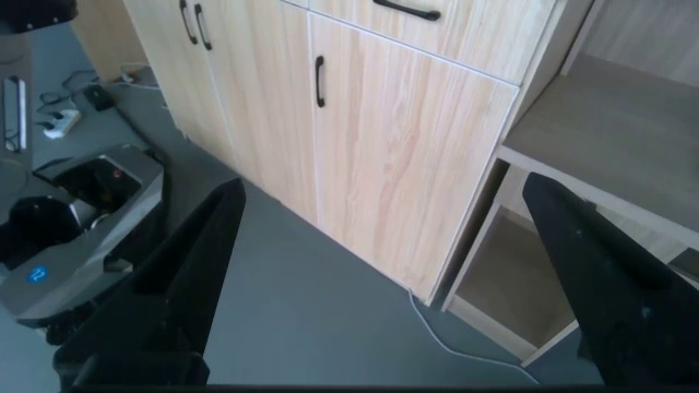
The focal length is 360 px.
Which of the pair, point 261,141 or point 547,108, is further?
point 261,141

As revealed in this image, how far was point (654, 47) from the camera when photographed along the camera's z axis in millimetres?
743

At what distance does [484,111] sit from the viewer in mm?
596

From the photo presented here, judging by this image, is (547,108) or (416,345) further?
(416,345)

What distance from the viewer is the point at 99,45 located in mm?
1647

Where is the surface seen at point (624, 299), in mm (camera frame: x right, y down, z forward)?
(62, 21, 82)

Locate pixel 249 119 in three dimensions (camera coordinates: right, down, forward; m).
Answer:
(-0.302, -0.261, 1.069)

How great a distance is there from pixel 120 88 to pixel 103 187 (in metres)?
0.836

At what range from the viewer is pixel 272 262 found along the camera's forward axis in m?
1.199

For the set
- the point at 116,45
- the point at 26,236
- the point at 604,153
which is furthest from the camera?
the point at 116,45

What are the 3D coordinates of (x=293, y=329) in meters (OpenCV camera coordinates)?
(-0.171, 0.362, 1.070)

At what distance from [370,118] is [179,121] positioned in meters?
0.992

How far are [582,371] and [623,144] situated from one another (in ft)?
2.304

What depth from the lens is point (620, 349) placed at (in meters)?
0.084

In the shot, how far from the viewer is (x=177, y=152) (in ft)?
4.923

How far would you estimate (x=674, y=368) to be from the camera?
0.233ft

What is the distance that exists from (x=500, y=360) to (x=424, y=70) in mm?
837

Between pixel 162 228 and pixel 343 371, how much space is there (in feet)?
2.357

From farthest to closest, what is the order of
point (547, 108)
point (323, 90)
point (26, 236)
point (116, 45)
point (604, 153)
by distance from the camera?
point (116, 45) → point (26, 236) → point (323, 90) → point (547, 108) → point (604, 153)

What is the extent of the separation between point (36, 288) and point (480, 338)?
1212 millimetres

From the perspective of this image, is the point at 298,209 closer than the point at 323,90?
No

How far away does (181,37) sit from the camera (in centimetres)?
103.5

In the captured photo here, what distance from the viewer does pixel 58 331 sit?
0.978m
